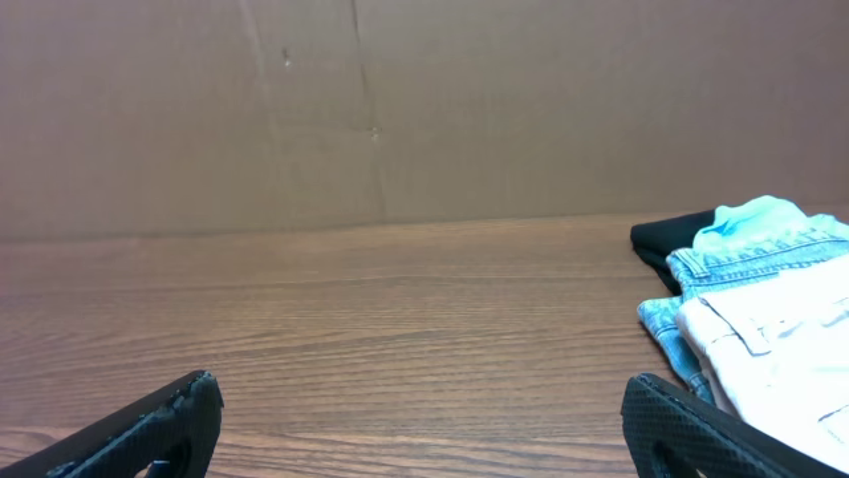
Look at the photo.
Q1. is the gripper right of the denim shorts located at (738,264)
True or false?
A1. False

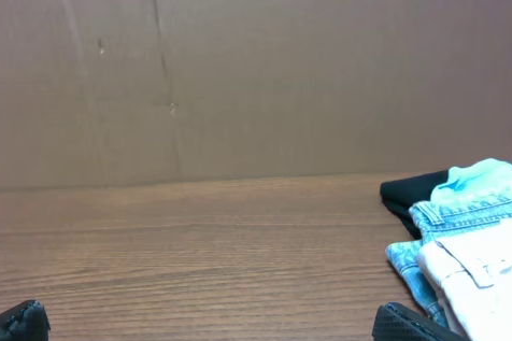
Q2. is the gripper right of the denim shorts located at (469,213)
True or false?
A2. False

